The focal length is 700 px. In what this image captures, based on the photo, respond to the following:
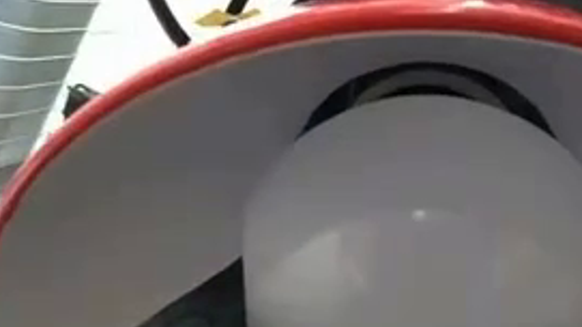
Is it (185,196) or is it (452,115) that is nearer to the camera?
(452,115)

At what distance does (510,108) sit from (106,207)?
0.197 ft

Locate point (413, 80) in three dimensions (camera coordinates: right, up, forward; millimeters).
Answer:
(17, 11, 95)

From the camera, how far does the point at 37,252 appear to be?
0.352 ft

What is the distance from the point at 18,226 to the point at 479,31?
0.07m

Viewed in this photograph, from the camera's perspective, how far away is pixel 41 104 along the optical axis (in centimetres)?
271.1

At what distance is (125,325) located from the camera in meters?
0.12

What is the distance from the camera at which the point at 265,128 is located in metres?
0.10

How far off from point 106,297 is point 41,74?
268.8 centimetres

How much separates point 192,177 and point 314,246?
3.2 cm

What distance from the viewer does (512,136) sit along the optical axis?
3.34 inches

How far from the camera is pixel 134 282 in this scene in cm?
11.6

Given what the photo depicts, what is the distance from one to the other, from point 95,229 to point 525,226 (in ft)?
0.21

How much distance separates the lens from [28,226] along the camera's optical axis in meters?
0.10

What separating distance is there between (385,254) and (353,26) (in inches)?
1.10

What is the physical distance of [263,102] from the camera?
99 millimetres

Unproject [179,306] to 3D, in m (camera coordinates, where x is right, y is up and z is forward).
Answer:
(-0.013, -0.017, 0.086)

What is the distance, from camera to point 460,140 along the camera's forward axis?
8.4 centimetres

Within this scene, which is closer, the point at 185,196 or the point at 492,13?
the point at 492,13

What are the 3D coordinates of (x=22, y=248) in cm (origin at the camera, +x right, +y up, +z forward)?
(-3.8, -1.2, 10.6)
